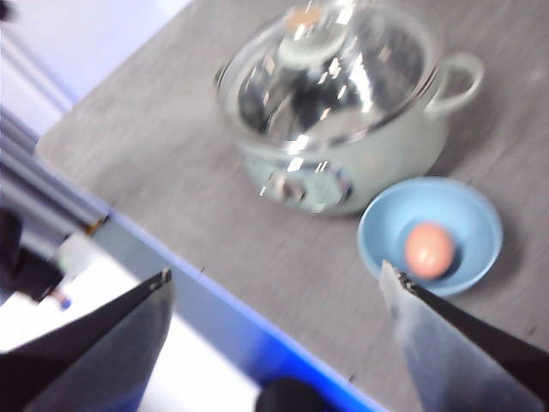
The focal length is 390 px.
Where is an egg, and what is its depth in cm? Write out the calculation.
Pixel: (429, 249)
Opposite edges: (430, 221), (430, 279)
Size in the image = 279 − 221 = 58 px
Physical size ≈ 5.6 cm
Depth = focal length × physical size ÷ size in the image = 390 × 5.6 ÷ 58 = 37.7 cm
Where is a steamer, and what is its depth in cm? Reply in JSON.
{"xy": [343, 103], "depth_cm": 50.1}
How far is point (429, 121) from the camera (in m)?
0.36
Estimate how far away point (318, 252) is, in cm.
44.3
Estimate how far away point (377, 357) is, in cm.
36.4
